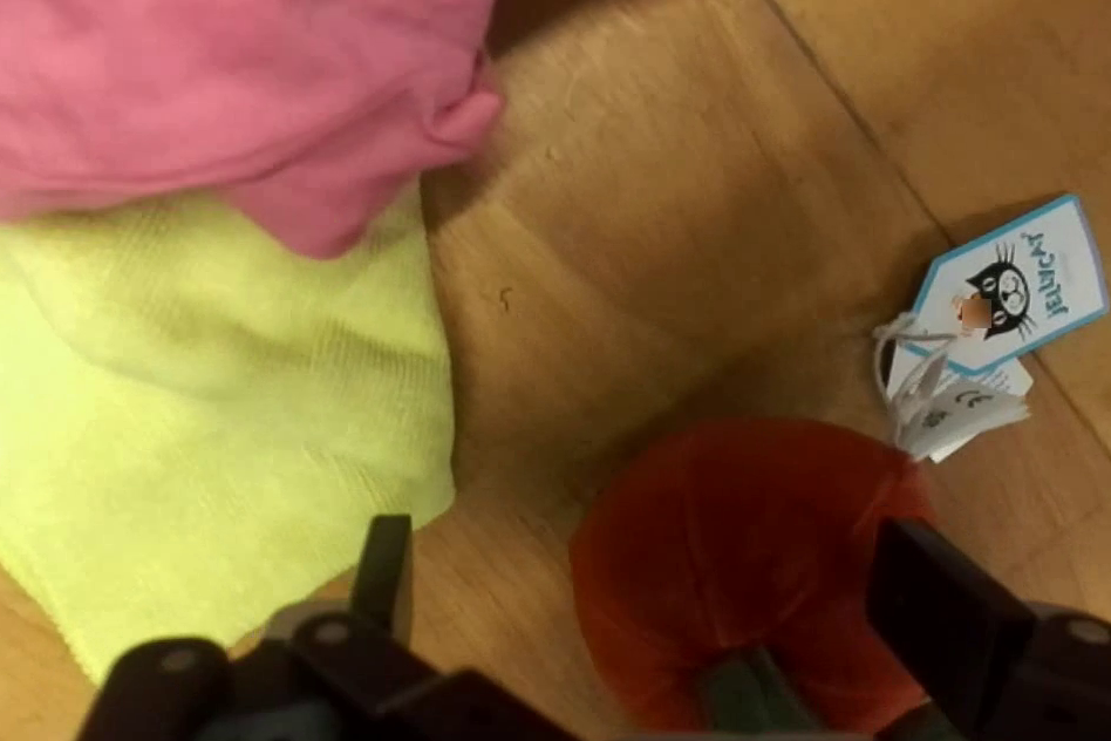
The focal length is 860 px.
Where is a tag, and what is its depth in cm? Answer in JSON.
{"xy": [1013, 289], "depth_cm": 21.2}
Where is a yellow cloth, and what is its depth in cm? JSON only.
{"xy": [252, 441], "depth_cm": 20.9}
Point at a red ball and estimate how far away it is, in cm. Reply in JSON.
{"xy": [721, 549], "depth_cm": 17.4}
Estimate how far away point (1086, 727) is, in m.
0.09
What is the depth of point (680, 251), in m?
0.21
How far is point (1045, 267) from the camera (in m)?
0.21
